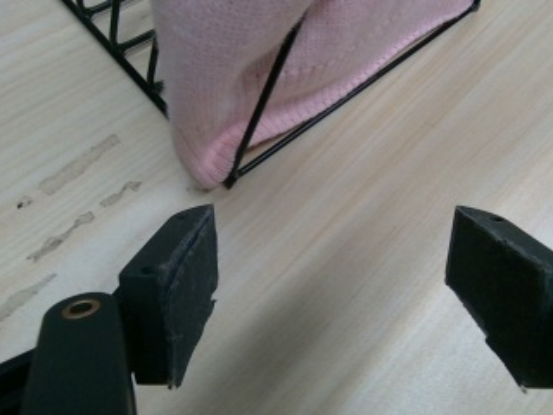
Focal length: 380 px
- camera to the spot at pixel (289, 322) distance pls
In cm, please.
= 15.0
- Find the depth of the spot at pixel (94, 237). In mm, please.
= 162
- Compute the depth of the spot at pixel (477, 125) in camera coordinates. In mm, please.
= 190
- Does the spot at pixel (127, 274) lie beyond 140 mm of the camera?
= No
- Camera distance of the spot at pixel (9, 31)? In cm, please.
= 20.4
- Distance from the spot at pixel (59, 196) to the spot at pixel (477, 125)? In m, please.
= 0.204
